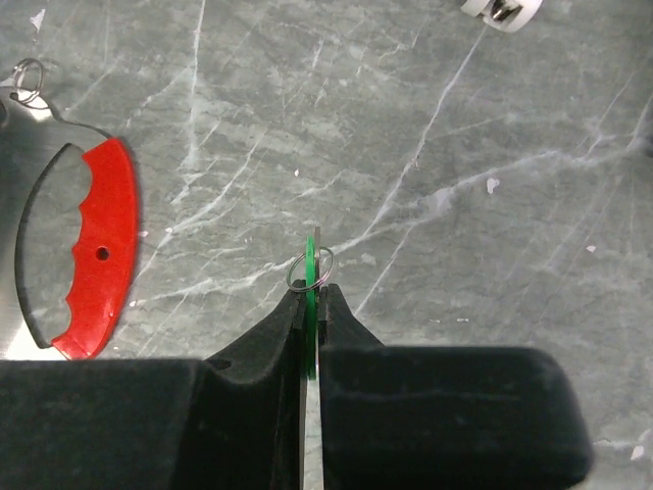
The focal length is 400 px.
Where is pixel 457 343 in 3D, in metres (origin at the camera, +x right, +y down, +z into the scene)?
(0.072, 0.059, 0.234)

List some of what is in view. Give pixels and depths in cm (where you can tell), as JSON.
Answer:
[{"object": "red key", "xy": [97, 246], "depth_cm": 20.2}, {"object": "small green key", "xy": [308, 260]}]

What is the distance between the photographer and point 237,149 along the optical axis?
0.216 metres

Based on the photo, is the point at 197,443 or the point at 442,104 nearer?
the point at 197,443

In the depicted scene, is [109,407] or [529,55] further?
[529,55]

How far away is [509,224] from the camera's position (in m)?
0.239

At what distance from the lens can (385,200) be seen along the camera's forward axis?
0.228m

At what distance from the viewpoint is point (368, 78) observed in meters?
0.226

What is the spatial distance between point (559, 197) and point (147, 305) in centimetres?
24.6

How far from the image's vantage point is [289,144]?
8.66 inches

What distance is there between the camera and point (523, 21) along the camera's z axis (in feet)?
0.722

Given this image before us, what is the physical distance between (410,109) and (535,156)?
0.269 ft

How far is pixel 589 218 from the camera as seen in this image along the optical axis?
246 millimetres

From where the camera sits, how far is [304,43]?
0.221 metres

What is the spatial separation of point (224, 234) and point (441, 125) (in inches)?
5.42

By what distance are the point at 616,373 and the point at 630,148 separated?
0.141 metres

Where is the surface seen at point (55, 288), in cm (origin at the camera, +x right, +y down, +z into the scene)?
(-14.2, 2.4, 20.3)

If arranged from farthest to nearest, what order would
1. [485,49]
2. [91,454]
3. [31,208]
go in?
[485,49], [31,208], [91,454]
